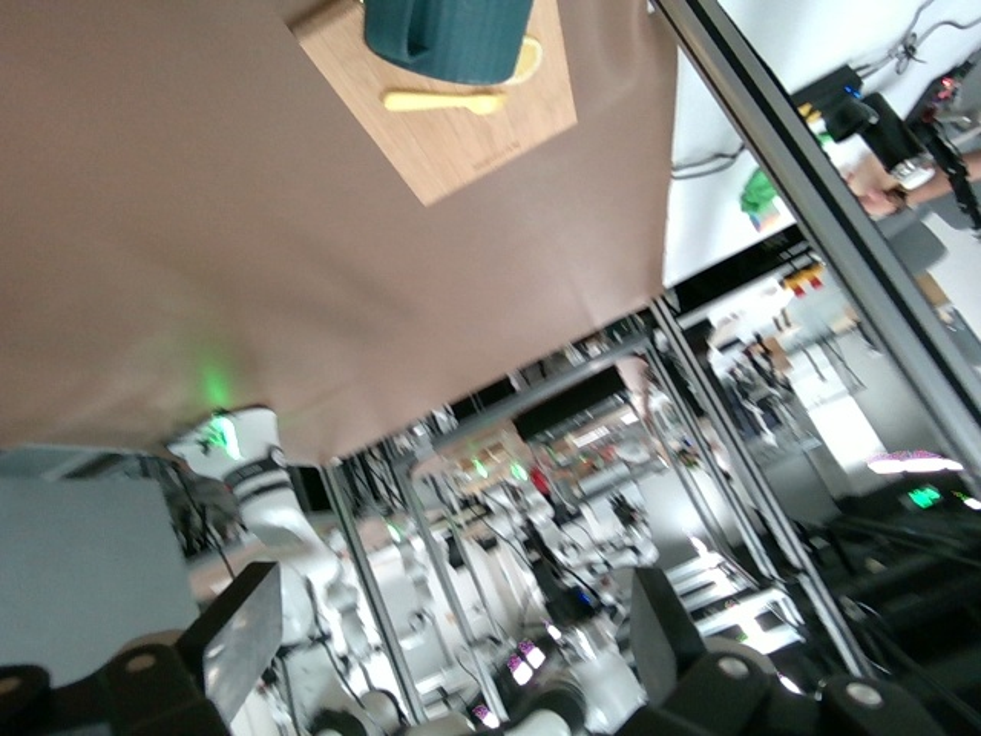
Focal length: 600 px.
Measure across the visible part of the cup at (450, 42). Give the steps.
Actual size ~ 7.0 cm
Opposite edges: (365, 42), (521, 42)
Size in the image = 521 - 365 = 156 px
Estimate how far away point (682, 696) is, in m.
0.098
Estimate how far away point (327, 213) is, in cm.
77.7
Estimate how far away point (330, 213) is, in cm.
78.0
